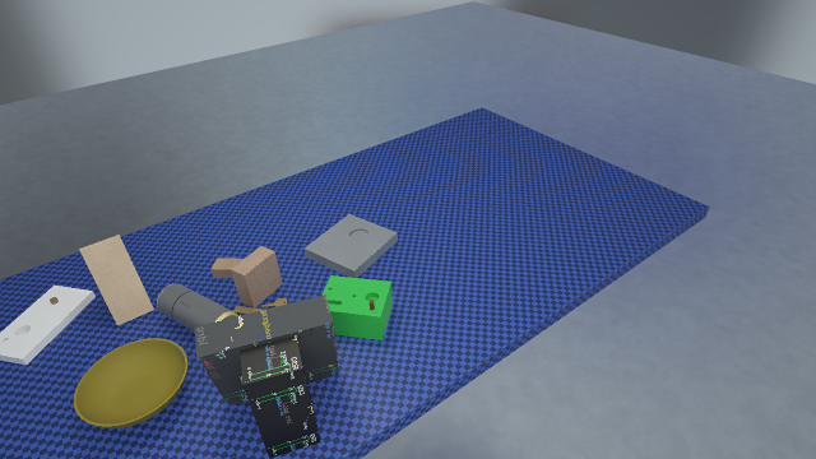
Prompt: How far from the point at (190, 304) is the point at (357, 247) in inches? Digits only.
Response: 11.6

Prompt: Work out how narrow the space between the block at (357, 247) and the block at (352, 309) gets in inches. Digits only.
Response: 2.0

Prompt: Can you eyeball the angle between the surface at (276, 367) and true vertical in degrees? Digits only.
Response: 89

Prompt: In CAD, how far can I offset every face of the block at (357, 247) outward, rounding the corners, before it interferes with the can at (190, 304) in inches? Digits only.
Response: 7.3

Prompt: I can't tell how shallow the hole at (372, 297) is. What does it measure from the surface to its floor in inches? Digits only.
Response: 0.4

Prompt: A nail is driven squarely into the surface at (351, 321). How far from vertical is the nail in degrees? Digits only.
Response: 90

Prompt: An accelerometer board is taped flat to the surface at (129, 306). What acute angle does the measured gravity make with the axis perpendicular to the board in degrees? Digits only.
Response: 68

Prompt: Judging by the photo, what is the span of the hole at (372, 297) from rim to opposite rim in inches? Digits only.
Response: 0.8

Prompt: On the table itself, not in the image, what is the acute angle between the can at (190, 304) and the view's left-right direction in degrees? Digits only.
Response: 31

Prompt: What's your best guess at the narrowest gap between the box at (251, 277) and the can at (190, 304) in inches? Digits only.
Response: 1.6

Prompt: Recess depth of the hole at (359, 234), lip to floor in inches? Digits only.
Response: 0.2

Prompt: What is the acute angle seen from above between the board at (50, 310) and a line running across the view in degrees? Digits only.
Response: 78

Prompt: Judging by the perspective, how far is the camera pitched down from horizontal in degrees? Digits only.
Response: 37

